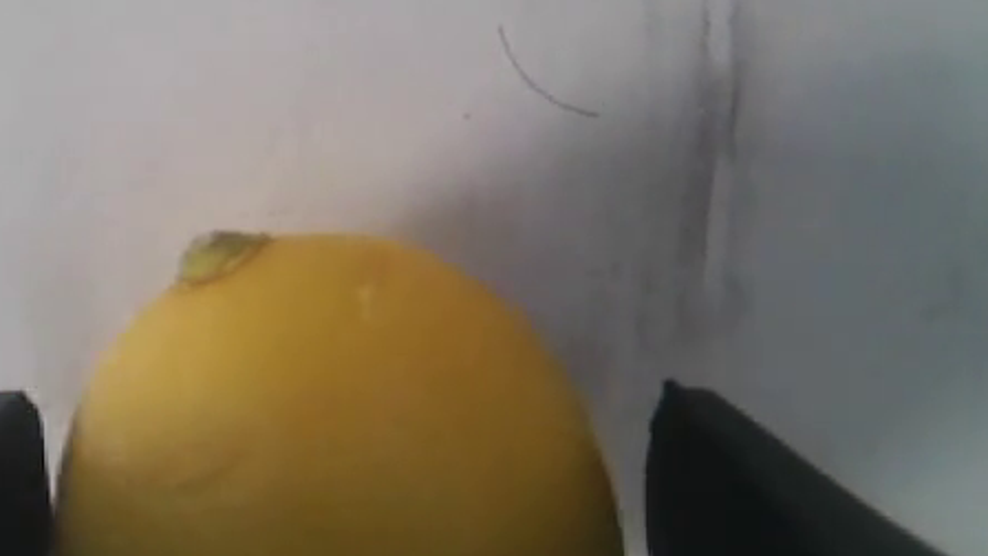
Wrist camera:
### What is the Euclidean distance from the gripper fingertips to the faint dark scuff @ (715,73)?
About 2.7 in.

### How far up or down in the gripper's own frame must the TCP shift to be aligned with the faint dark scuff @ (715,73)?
Up 1.4 in.

